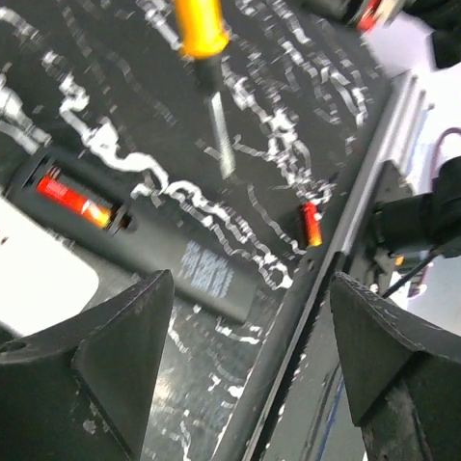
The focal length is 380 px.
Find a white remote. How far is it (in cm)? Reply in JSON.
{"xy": [9, 268], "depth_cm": 19.7}
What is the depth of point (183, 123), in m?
0.307
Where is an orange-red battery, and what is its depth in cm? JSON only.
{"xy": [50, 186], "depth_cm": 21.5}
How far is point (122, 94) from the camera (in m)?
0.277
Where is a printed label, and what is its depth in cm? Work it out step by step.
Position in the image: (204, 268)
Edges: (197, 288), (214, 254)
Span in pixels = sqrt((214 - 197)^2 + (288 - 254)^2) = 38 px
Physical span: about 2.9 cm
Depth = focal length * physical span / span in pixels = 380 * 2.9 / 38 = 29.0 cm
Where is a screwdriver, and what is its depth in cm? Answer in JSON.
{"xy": [200, 16], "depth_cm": 14.1}
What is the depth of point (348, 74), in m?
0.483
